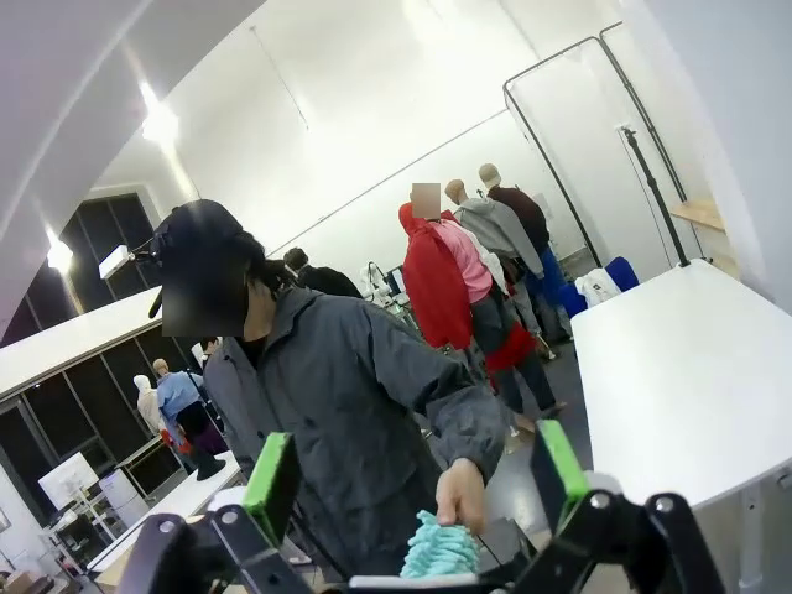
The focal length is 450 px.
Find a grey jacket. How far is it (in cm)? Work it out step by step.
Pixel: (485, 217)
Opposite edges: (467, 199), (543, 270)
Size in the image = sqrt((543 - 467)^2 + (270 - 199)^2) = 104 px
Physical size: about 74.3 cm
Distance from the camera = focal length * physical size / size in the image = 450 * 74.3 / 104 = 321.5 cm
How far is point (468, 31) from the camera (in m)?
3.797
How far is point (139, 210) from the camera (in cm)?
554.5
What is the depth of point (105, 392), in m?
5.052
